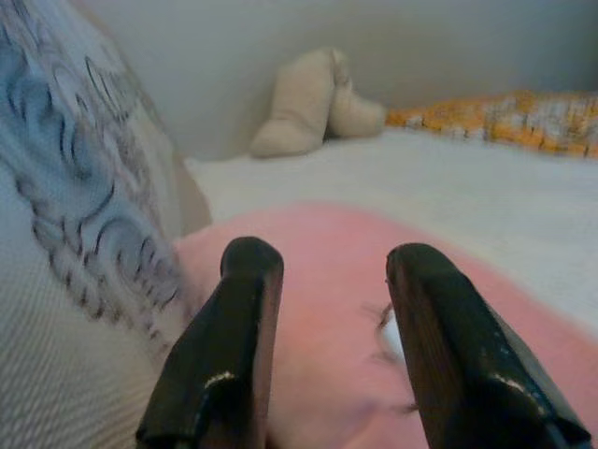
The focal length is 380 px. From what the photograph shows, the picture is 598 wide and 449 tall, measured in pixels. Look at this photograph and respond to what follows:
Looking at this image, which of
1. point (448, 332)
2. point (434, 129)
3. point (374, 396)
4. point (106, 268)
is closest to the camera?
point (448, 332)

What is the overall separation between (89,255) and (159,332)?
0.181 feet

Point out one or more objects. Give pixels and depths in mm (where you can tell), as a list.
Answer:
- beige stuffed toy [308, 97]
- orange patterned cloth [504, 117]: 1354 mm

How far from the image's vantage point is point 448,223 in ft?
2.232

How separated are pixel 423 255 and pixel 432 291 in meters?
0.018

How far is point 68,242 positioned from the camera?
116mm

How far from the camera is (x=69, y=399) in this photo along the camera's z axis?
0.305 feet

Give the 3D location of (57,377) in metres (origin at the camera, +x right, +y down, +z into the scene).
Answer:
(-0.059, 0.037, 0.091)

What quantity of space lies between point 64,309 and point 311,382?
0.458 feet

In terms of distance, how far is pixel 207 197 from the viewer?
0.913m

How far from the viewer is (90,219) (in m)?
0.134

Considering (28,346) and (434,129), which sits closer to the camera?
(28,346)

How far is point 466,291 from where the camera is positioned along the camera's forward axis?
0.244ft

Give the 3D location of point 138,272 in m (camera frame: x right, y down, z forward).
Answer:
(-0.072, 0.021, 0.167)

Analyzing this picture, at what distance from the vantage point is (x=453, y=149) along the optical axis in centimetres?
111.1

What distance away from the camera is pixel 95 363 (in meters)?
0.107

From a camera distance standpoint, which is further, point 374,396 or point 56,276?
point 374,396

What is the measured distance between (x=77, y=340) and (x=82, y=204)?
2.00 inches
